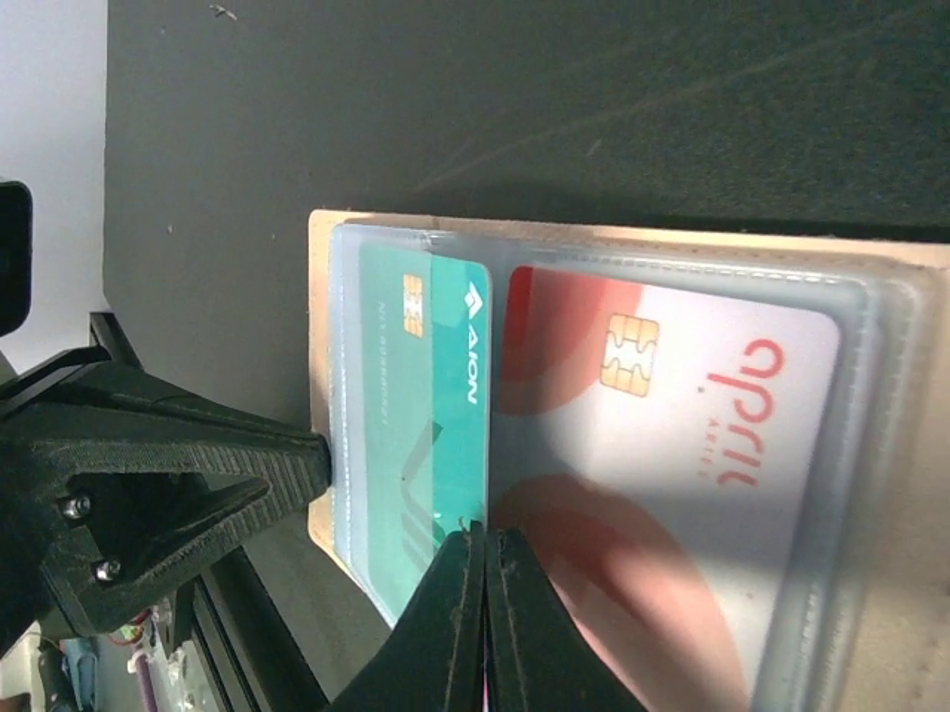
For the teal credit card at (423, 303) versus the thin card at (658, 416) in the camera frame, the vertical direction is up.
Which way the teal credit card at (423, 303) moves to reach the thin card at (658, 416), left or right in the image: right.
